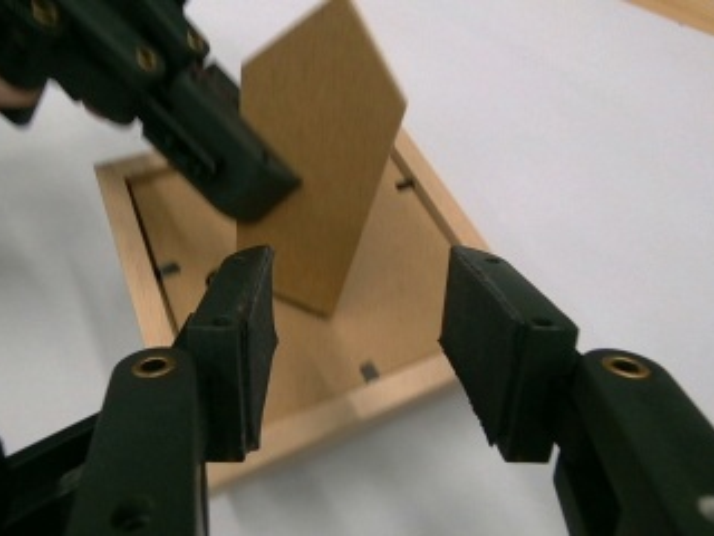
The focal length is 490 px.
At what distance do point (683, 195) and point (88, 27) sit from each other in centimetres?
25.9

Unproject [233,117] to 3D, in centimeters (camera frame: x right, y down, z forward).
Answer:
(-3.2, -3.8, 12.1)

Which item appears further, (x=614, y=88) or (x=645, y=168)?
(x=614, y=88)

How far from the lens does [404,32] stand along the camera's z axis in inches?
12.78

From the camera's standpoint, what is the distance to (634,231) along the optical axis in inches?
9.09

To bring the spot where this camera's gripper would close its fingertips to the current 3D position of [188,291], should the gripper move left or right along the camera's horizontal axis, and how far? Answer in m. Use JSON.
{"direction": "left", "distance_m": 0.052}

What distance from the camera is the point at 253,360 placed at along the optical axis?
0.242 feet

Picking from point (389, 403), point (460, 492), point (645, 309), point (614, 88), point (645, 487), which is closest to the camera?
point (645, 487)

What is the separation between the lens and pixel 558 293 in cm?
20.9

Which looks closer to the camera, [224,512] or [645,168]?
[224,512]

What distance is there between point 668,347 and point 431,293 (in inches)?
4.01

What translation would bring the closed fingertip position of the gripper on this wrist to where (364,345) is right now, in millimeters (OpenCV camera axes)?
(3, 15, 38)

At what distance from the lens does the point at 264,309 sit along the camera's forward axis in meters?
0.085

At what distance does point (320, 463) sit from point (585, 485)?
0.116 m

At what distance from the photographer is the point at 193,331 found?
68 millimetres

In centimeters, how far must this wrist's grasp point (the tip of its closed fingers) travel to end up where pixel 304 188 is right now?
3.7

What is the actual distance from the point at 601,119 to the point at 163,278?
24.8 cm

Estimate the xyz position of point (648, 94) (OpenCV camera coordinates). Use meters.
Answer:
(0.166, -0.099, 0.290)

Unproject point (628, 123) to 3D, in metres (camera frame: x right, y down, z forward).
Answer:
(0.147, -0.078, 0.275)

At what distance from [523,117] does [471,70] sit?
0.164 ft

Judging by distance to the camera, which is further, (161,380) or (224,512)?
(224,512)

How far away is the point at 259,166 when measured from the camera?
0.394ft

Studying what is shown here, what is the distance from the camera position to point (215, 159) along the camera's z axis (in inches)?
4.80

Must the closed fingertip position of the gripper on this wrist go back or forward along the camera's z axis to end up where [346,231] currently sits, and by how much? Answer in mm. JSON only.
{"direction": "forward", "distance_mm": 22}

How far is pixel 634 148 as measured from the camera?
26.3 centimetres

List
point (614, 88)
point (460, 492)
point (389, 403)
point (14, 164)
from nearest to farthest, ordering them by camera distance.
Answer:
point (389, 403)
point (460, 492)
point (14, 164)
point (614, 88)

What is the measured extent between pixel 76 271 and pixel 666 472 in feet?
0.731
